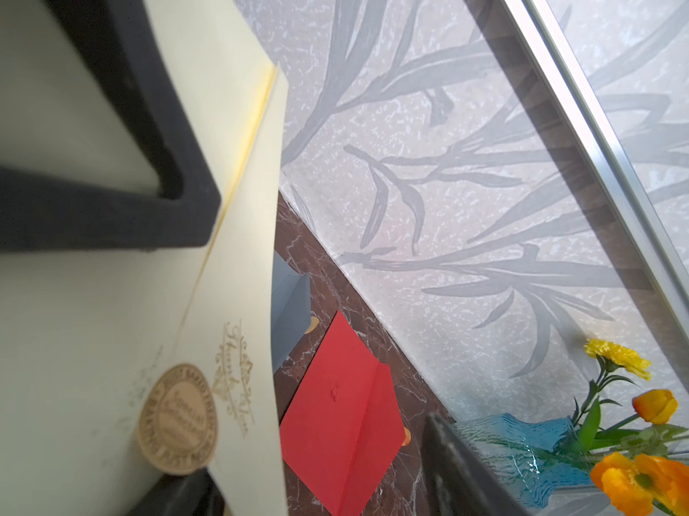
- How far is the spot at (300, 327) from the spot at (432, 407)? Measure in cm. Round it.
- About 38 cm
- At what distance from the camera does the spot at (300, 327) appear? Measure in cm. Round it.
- About 33 cm
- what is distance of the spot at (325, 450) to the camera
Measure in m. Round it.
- About 0.33 m
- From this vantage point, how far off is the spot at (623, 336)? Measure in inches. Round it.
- About 20 in
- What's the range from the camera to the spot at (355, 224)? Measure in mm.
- About 539 mm
